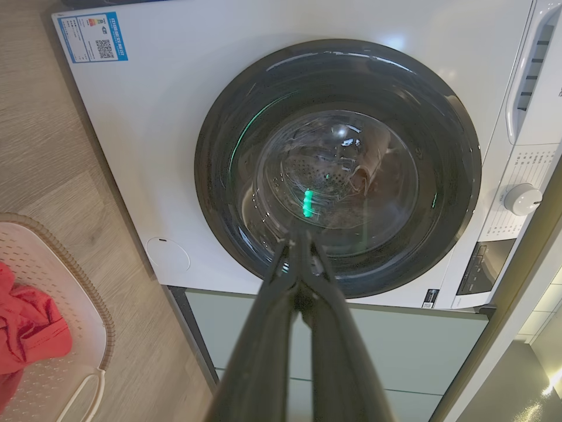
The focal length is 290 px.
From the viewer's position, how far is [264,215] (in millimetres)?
571

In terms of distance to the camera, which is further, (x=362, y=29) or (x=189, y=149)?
(x=189, y=149)

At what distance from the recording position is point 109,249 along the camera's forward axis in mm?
657

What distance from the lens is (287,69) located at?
1.282 ft

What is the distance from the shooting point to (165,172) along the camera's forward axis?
0.573 meters

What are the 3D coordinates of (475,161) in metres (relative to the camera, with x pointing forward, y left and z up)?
(0.403, -0.292, 0.074)

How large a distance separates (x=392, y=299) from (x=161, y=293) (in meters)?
0.634

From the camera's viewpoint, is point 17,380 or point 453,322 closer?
point 17,380

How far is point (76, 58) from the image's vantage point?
49.0 cm

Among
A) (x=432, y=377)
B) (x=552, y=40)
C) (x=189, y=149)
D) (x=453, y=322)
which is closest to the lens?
(x=552, y=40)

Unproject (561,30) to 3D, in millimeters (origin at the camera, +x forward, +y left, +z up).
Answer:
(308, -352, 227)

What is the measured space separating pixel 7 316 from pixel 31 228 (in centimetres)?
13.6

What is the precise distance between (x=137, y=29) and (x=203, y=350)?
921mm

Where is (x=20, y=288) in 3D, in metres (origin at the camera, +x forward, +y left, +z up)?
(0.417, 0.362, -0.107)

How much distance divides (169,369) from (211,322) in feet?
0.712

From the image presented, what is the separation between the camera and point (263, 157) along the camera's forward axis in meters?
0.511

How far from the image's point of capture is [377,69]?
0.364 metres

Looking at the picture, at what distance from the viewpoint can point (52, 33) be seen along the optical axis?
493mm

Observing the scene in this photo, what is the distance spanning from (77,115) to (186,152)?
0.225 m

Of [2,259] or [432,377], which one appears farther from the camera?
[432,377]

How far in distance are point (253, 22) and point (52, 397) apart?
1.945 ft

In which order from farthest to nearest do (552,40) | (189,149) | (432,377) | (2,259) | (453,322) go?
(432,377) → (453,322) → (189,149) → (2,259) → (552,40)

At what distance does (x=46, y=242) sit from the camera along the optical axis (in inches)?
14.60
